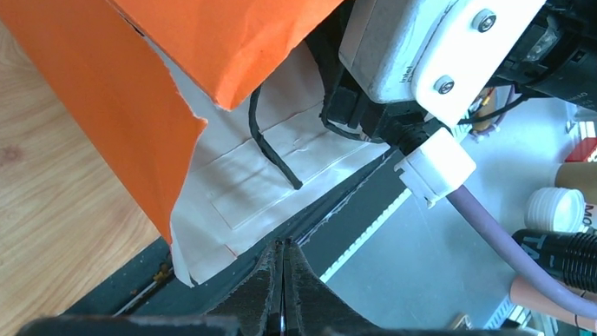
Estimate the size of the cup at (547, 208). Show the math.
Real size ≈ 10.3 cm
Endpoints: (527, 206), (583, 213)
Size in pixels = √((583 − 527)² + (213 − 206)²) = 56 px
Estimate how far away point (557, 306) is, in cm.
63.9
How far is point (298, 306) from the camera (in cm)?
8.1
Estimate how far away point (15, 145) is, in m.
0.259
